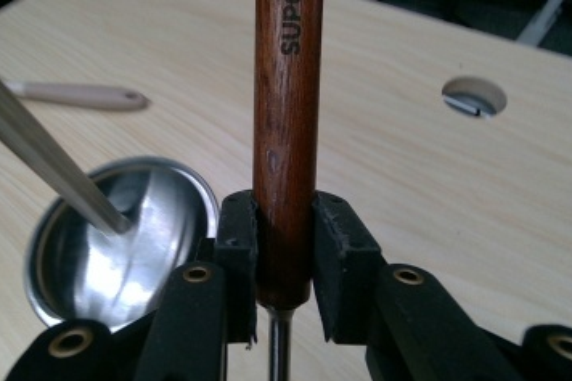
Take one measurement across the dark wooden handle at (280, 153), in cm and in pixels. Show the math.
Actual size ≈ 1.5 cm
Opposite edges: (254, 152), (315, 155)
Apparent size = √((315 − 254)² + (155 − 152)²) = 61 px
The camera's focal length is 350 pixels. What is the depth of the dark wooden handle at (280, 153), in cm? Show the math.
Distance = focal length × actual size ÷ apparent size = 350 × 1.5 ÷ 61 = 8.6 cm
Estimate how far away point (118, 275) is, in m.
0.244
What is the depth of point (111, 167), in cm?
29.5
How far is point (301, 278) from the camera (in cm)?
9.3
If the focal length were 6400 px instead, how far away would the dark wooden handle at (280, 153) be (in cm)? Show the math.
Distance = focal length × actual size ÷ apparent size = 6400 × 1.5 ÷ 61 = 157.4 cm
